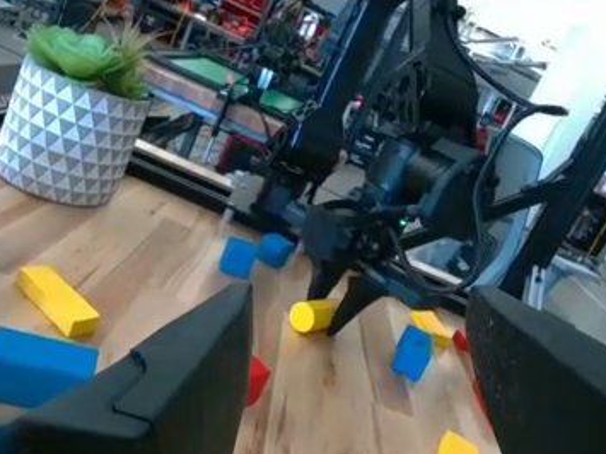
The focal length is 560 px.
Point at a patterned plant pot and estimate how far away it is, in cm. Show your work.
Location: (70, 128)
Edge pixels: (43, 197), (84, 88)
Apparent size = √((84 - 43)² + (197 - 88)²) = 116 px
Real size ≈ 12.2 cm
Distance = focal length · real size / apparent size = 560 · 12.2 / 116 = 58.9 cm
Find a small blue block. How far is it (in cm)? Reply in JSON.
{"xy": [33, 366], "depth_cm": 31.3}
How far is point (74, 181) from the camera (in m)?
0.576
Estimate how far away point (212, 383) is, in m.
0.076
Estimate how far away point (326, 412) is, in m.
0.447
